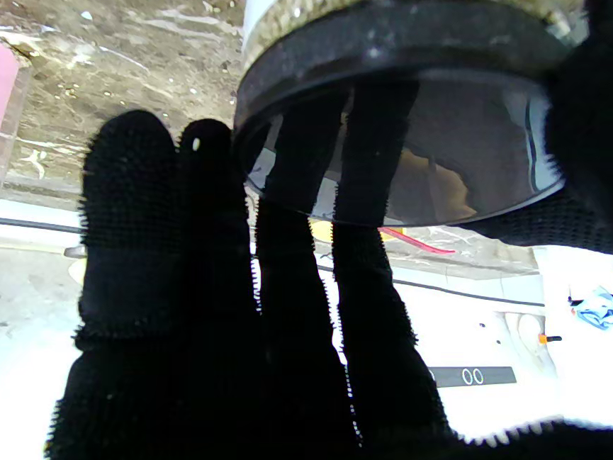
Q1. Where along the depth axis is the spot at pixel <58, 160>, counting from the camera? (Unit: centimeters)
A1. Its depth is about 32.8 cm.

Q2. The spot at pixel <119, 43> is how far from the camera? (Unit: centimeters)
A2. Maybe 19.0 cm.

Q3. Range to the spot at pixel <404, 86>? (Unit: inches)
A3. 2.8 in from the camera.

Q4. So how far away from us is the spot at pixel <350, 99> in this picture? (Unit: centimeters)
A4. That's 7.7 cm.

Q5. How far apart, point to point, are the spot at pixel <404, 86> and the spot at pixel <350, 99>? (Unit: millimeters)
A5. Around 11 mm.

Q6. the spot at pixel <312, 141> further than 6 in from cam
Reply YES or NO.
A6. NO

